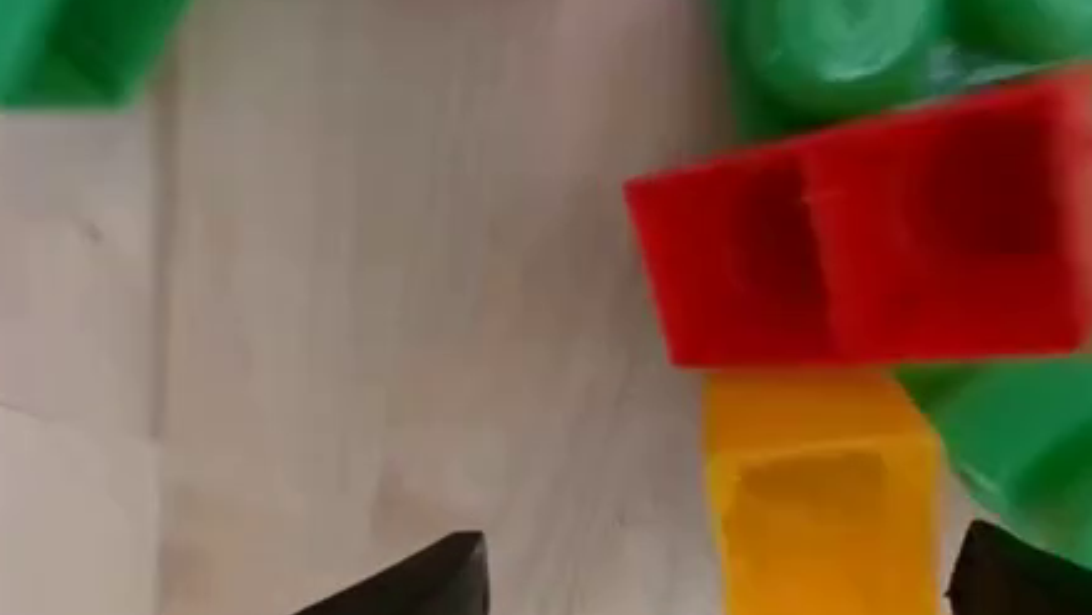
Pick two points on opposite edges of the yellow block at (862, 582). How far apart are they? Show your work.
Real size: about 2.8 cm
Endpoints: (725, 589), (936, 579)
Size in pixels = sqrt((936 - 725)^2 + (589 - 579)^2) = 211 px
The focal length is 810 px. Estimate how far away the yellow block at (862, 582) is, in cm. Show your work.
Distance = focal length * real size / size in pixels = 810 * 2.8 / 211 = 10.7 cm
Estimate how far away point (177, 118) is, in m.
0.14
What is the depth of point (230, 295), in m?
0.15
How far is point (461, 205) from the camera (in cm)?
14.8
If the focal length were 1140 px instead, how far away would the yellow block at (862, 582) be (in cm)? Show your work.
Distance = focal length * real size / size in pixels = 1140 * 2.8 / 211 = 15.1 cm
